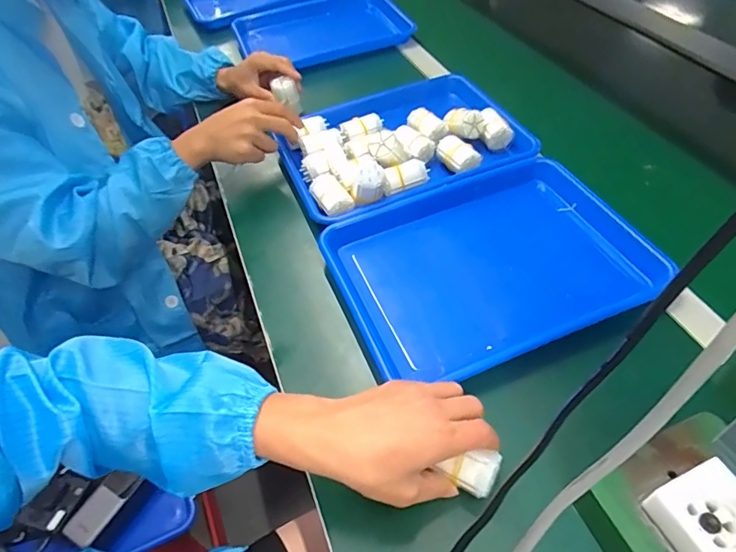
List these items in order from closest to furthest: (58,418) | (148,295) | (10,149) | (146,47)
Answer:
(58,418), (10,149), (148,295), (146,47)

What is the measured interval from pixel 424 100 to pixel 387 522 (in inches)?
25.43

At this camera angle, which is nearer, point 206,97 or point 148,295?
point 148,295

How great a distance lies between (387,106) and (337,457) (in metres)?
0.609

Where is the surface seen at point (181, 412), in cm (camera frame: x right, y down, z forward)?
(-13.0, 9.5, 33.6)

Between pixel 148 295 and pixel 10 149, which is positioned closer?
pixel 10 149

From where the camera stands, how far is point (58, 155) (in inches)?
23.41

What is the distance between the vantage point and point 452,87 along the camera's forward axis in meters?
0.807

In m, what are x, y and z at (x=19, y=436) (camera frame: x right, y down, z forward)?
(-0.236, 0.109, 0.327)

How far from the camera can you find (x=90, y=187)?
619 mm

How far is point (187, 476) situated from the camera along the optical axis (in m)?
0.343

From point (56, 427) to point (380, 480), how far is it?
0.738 feet

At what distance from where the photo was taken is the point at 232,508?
0.869m

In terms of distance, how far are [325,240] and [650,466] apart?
388mm

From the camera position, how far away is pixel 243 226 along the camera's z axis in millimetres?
651

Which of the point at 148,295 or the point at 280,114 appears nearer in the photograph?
the point at 280,114

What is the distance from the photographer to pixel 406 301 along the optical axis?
1.814 feet

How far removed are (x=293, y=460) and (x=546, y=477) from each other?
0.206 meters

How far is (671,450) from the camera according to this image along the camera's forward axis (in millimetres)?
373

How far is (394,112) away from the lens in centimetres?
79.7

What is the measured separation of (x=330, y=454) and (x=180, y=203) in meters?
0.438

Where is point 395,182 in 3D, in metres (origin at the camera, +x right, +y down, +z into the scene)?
(0.036, -0.123, 0.635)

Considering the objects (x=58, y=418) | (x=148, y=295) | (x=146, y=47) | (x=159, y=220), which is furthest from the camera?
(x=146, y=47)
